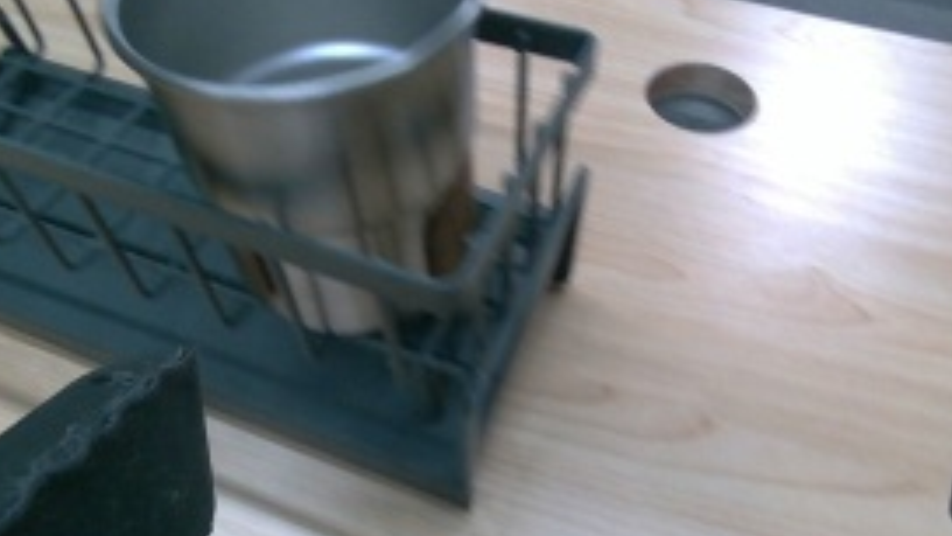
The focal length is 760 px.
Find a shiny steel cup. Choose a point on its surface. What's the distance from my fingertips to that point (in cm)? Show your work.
Where the fingertips would meet: at (576, 380), depth: about 11.2 cm
Shiny steel cup: at (288, 8), depth: about 19.8 cm
Ahead = object depth - fingertip depth = 19.8 - 11.2 = 8.6 cm
Right of the fingertips: about -6.8 cm
Down from the fingertips: about -9.1 cm
Distance = sqrt(ahead^2 + right^2 + down^2) = sqrt(8.6^2 + (-6.8)^2 + (-9.1)^2) = 14.2 cm
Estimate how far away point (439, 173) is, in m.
0.168
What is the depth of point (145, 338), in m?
0.243
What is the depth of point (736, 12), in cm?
37.9
